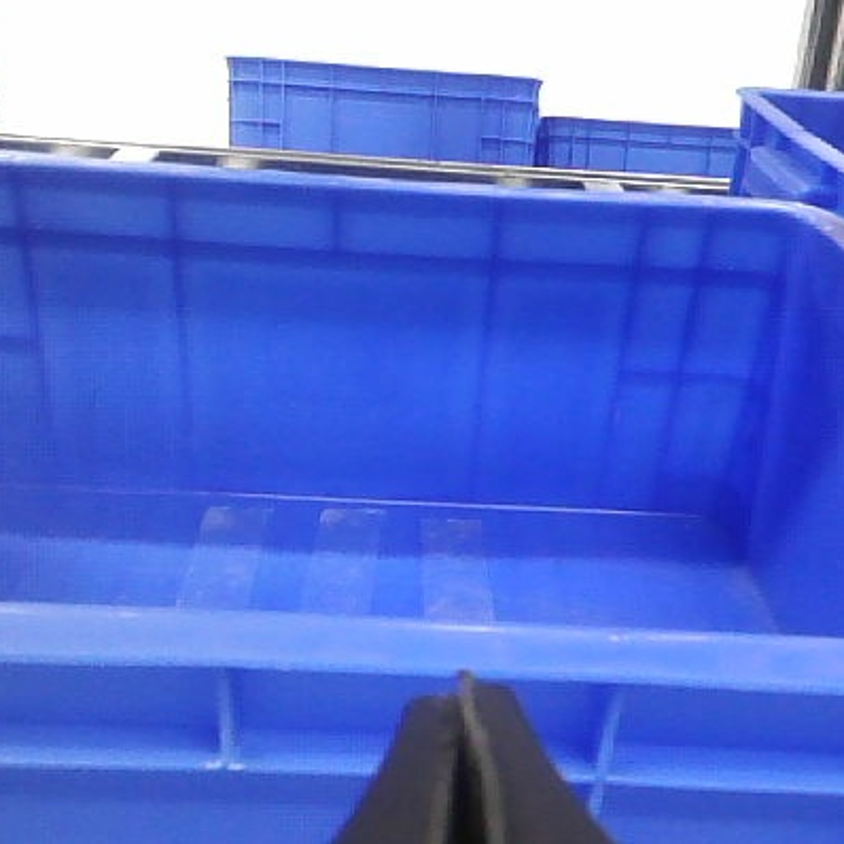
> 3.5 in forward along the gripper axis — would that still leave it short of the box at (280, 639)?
no
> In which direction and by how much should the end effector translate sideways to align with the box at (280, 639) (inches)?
1.2 in left
